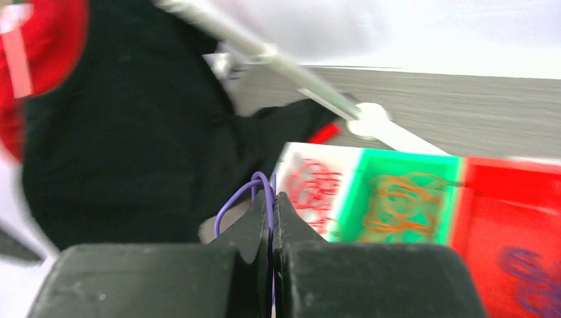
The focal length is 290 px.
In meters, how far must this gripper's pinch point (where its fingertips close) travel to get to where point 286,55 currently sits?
0.219

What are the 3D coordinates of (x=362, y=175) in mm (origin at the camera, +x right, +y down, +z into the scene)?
(112, 16, 372)

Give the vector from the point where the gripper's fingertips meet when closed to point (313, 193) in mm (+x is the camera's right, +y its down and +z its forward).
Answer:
(62, 30, 306)

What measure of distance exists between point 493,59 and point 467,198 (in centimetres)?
27.5

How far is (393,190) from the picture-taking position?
38.4cm

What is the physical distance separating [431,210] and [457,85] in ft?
0.739

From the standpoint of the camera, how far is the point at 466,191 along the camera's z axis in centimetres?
29.8

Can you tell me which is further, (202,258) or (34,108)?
(34,108)

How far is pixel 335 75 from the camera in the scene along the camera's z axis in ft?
1.995

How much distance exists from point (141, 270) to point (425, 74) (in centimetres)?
56.3

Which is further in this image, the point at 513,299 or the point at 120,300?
the point at 513,299

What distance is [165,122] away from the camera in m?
0.436

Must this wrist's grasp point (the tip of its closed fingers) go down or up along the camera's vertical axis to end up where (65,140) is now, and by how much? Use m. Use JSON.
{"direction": "up", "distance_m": 0.043}

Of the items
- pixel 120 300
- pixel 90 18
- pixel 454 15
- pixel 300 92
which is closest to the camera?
pixel 120 300

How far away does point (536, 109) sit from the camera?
37.8cm

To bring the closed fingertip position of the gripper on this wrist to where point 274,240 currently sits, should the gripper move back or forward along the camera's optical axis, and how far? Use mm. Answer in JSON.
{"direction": "back", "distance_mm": 63}

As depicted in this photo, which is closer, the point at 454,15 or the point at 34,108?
the point at 34,108

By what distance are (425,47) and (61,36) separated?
1.727 ft

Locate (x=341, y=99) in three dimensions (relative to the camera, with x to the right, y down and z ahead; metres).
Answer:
(0.092, -0.090, 0.408)

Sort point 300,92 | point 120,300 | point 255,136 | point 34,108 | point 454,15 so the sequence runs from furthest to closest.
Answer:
1. point 300,92
2. point 255,136
3. point 454,15
4. point 34,108
5. point 120,300

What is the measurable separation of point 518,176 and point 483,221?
0.074 metres

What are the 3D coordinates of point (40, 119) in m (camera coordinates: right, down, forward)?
(-0.247, -0.045, 0.295)

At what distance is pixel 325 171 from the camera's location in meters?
0.448

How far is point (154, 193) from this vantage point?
0.389 m

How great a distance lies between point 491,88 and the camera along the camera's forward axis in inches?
16.70

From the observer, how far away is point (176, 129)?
45.7 cm

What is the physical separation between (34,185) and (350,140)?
43.7 centimetres
